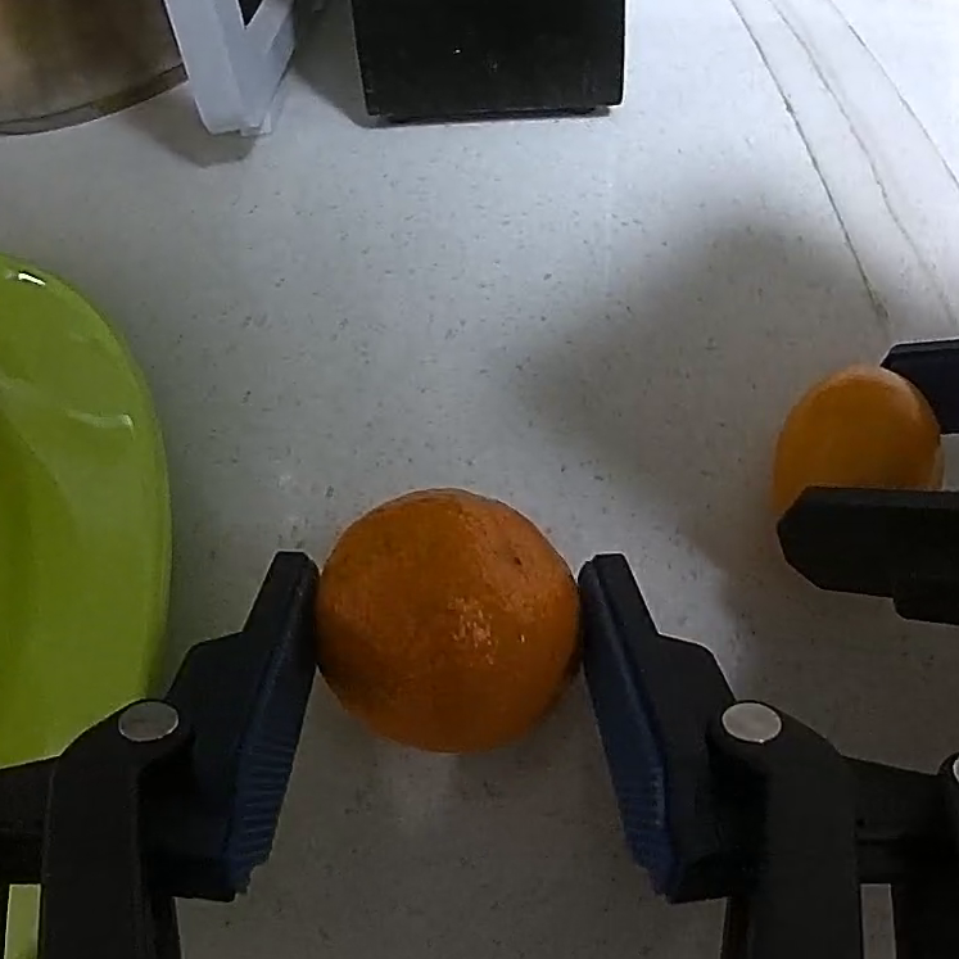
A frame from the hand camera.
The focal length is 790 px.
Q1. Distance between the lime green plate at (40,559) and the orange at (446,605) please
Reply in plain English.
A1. Around 8.9 cm, point to point.

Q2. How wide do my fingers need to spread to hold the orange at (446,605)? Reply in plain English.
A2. That'd be about 3.7 cm.

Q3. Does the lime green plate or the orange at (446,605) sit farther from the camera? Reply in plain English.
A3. The lime green plate is further.

